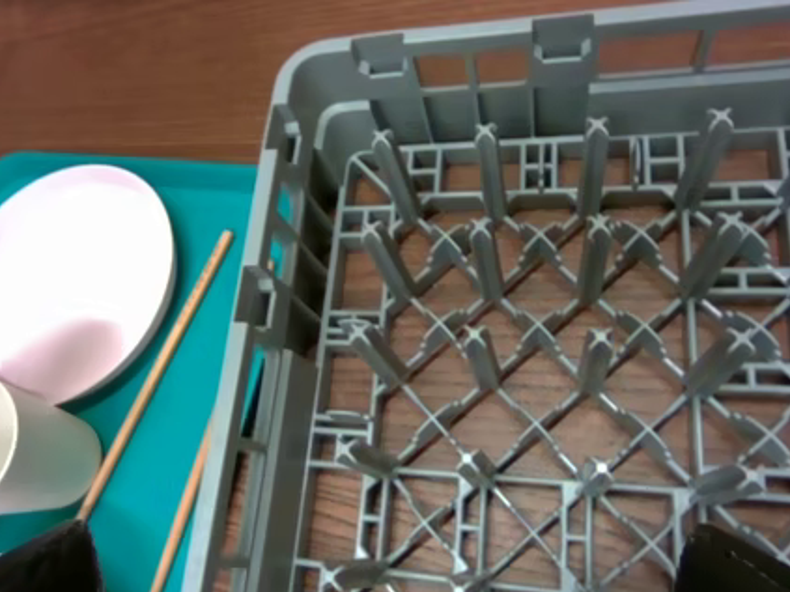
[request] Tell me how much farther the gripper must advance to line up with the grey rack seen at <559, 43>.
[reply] 27.3 cm.
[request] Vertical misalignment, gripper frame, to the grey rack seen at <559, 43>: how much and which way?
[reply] Up: 7.8 cm.
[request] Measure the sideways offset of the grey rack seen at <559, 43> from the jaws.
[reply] Right: 8.8 cm.
